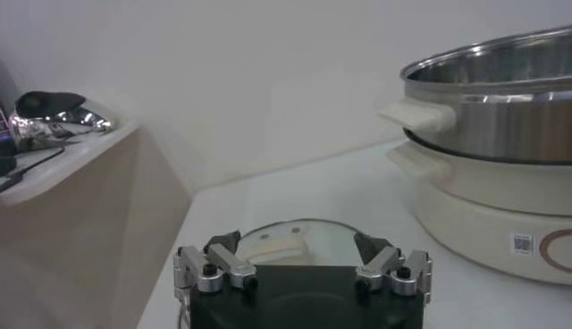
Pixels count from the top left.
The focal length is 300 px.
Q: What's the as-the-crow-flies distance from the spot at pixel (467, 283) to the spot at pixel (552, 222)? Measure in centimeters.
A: 10.9 cm
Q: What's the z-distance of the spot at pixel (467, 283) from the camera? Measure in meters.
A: 0.330 m
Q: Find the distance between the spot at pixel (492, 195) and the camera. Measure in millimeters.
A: 293 mm
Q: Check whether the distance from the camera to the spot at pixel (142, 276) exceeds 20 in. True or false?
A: true
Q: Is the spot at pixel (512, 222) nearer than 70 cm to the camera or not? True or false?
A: true
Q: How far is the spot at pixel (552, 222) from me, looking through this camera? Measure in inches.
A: 10.6 in
